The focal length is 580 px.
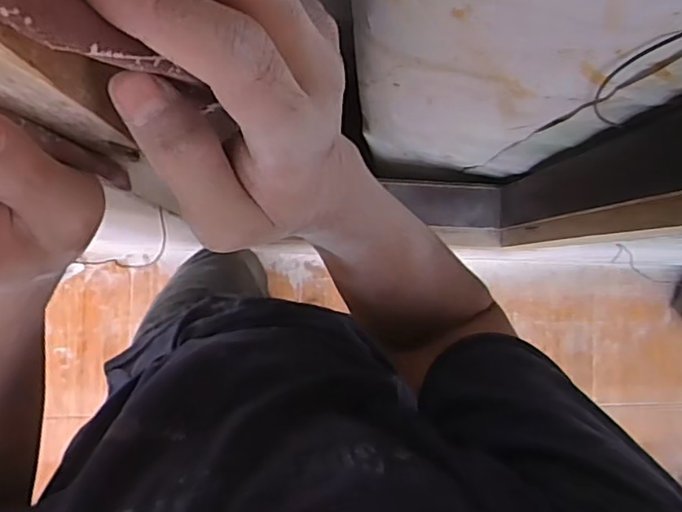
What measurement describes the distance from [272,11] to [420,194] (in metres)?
0.769

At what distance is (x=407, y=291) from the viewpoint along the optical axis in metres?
0.354

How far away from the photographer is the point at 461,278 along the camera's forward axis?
403 mm

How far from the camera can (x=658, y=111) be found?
1.727 ft

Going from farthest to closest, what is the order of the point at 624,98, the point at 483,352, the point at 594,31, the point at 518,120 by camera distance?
the point at 518,120, the point at 624,98, the point at 594,31, the point at 483,352

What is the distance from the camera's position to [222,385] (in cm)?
42.0

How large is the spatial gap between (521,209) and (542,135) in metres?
0.194

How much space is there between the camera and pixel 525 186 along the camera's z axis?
2.759 ft

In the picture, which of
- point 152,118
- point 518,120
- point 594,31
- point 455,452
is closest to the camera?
point 152,118

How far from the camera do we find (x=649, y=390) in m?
1.461

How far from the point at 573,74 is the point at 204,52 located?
399 mm

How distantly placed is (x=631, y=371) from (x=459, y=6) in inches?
54.60

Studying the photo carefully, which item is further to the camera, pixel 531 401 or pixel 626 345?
pixel 626 345

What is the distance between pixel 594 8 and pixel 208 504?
0.345 m

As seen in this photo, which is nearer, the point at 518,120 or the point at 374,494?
the point at 374,494

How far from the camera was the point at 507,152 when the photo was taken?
765 millimetres

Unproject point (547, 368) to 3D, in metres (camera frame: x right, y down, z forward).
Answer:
(0.129, 0.071, 0.355)

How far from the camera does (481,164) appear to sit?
0.840 m

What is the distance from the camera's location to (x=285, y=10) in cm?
16.3

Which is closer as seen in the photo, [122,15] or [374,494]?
[122,15]

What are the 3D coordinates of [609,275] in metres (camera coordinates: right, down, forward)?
(0.667, 0.050, 1.397)

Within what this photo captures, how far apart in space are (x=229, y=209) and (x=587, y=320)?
1.401 meters

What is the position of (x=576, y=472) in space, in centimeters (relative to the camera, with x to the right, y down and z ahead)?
(10.7, 9.9, 25.7)
